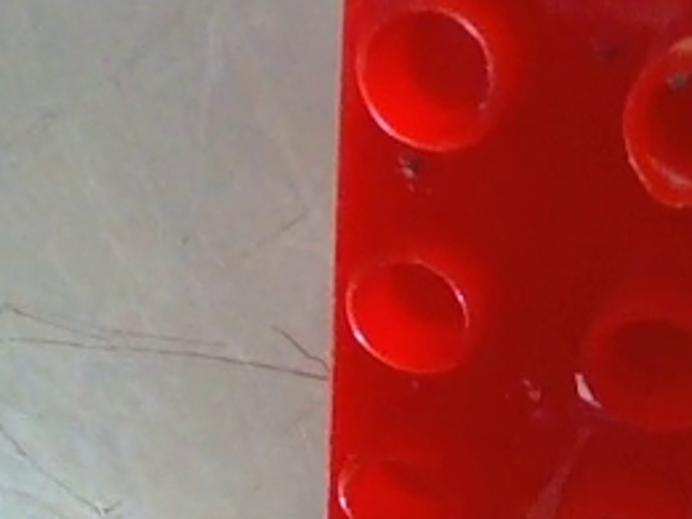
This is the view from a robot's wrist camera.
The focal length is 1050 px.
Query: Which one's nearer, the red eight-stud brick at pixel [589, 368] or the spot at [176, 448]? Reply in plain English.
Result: Between the red eight-stud brick at pixel [589, 368] and the spot at [176, 448], the one that comes first in depth is the red eight-stud brick at pixel [589, 368].
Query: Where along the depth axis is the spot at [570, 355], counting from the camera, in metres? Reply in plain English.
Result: The spot at [570, 355] is at a depth of 0.067 m.
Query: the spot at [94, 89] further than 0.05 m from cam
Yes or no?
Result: Yes.
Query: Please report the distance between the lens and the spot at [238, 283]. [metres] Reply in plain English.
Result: The distance between the lens and the spot at [238, 283] is 0.104 m.
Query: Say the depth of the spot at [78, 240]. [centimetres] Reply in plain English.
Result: The spot at [78, 240] is at a depth of 10.9 cm.
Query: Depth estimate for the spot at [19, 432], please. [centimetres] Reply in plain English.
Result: In this image, the depth of the spot at [19, 432] is roughly 12.5 cm.
